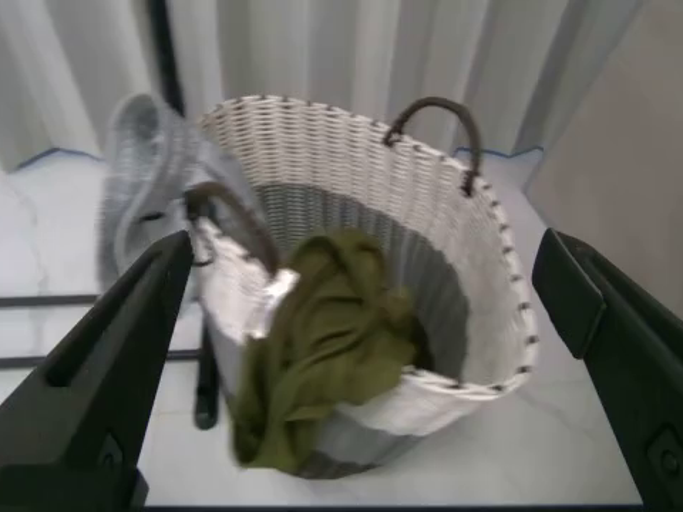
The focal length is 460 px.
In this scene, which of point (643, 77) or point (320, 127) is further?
point (643, 77)

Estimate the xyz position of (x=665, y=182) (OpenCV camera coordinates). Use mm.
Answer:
(654, -148, 934)

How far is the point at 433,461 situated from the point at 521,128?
104.6 centimetres

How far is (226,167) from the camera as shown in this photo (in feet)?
1.47

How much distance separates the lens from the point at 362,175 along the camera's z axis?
0.70 metres

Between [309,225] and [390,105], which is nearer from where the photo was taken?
[309,225]

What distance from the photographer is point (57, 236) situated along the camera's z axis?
1.04 meters

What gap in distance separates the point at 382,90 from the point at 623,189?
0.63 m

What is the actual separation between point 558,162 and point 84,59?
1230 mm

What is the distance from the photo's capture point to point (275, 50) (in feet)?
3.80

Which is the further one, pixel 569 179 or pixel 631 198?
pixel 569 179

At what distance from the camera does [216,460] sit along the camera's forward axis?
73.9cm

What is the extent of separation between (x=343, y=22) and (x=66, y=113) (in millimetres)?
768

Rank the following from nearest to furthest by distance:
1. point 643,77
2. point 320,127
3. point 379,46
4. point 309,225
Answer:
1. point 320,127
2. point 309,225
3. point 643,77
4. point 379,46

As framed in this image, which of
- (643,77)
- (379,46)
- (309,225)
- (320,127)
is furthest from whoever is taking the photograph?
(379,46)

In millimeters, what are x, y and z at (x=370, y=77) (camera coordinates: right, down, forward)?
(76, -481, 1232)

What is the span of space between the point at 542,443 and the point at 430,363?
0.30 m

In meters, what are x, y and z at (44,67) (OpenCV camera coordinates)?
(-0.742, -0.471, 1.107)

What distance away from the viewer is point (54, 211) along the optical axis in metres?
1.10

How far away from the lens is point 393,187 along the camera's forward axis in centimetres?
66.9

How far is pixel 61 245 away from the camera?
3.372 ft

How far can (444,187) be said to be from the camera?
0.60m

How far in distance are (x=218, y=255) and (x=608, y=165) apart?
992 millimetres
